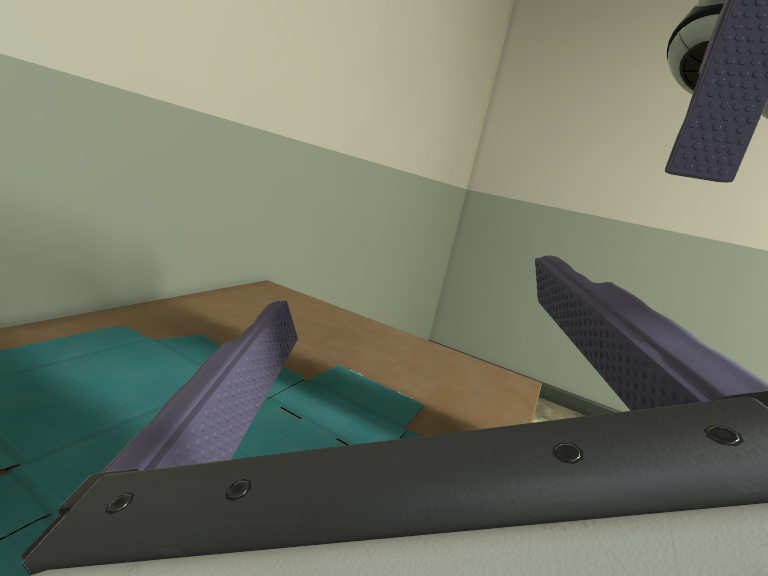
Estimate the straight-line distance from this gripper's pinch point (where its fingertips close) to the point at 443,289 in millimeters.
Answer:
2511

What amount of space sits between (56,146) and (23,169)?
0.055 m

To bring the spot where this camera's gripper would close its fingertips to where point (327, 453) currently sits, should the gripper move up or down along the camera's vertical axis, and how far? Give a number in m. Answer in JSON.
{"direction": "down", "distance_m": 0.026}

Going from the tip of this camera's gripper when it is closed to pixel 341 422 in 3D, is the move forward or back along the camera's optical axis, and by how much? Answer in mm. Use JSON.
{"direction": "forward", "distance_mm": 313}

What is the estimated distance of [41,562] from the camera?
2.61 inches

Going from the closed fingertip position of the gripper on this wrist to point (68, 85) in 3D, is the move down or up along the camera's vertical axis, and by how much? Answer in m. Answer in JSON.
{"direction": "up", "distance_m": 0.300}

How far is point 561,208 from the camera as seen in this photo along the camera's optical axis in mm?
2296

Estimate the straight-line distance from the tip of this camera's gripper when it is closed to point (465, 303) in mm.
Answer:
2485

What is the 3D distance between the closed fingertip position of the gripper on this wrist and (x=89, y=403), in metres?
0.452

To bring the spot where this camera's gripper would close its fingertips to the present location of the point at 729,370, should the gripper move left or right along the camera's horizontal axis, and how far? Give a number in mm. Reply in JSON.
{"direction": "right", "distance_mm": 67}

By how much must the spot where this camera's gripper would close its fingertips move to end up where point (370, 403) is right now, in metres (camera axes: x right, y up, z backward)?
(-0.034, -0.162, -0.371)

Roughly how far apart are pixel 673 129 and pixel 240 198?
2.202m

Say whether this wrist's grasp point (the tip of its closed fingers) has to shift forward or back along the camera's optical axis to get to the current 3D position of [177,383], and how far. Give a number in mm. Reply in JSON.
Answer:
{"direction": "forward", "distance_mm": 321}

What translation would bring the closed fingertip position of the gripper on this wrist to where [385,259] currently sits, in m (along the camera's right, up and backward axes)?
(-0.007, 0.132, -1.523)

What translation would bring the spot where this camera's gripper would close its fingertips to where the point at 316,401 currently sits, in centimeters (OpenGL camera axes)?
(-10.9, -15.3, -34.7)

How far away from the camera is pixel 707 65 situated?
0.541ft

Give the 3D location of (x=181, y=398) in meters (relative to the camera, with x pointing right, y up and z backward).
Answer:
(-0.067, -0.037, -0.131)

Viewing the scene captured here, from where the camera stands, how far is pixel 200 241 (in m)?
0.851

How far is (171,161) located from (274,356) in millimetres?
710

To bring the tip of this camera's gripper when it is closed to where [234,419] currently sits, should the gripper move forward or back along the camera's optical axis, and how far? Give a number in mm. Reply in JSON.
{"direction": "back", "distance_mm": 67}
